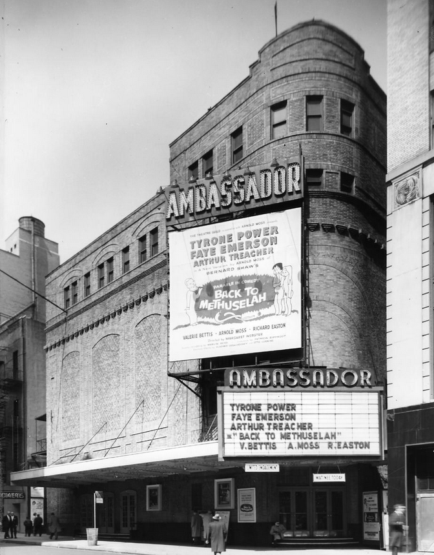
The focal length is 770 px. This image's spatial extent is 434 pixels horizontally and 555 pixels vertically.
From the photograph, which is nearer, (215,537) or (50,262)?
(215,537)

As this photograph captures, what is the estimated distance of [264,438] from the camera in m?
28.5

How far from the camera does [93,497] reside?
45438 millimetres

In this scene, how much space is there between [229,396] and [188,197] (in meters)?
10.6

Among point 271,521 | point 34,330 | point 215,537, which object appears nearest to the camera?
point 215,537

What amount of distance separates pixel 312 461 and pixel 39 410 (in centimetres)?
3452

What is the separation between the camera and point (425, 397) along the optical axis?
87.2 ft

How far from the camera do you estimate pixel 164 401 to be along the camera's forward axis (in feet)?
126

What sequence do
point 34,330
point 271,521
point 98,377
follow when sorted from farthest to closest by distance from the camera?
point 34,330
point 98,377
point 271,521

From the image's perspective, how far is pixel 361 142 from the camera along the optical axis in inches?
1351

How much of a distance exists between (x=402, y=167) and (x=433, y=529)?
12989mm

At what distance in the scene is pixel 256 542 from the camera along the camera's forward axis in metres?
31.9

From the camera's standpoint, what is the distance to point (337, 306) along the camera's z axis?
32.4m

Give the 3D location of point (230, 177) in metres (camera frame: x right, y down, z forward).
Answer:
(0.61, -4.41, 33.84)

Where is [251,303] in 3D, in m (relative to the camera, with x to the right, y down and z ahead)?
(1.47, 1.11, 32.81)

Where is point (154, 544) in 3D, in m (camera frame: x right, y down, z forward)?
(-2.95, 12.50, 36.09)

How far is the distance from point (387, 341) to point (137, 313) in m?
16.7

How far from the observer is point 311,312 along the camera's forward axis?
3231cm

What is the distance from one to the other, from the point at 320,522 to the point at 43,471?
16.6m

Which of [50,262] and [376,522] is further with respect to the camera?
[50,262]

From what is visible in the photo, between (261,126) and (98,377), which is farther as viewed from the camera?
(98,377)

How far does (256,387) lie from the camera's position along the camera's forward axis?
28812 millimetres

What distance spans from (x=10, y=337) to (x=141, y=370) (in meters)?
24.4
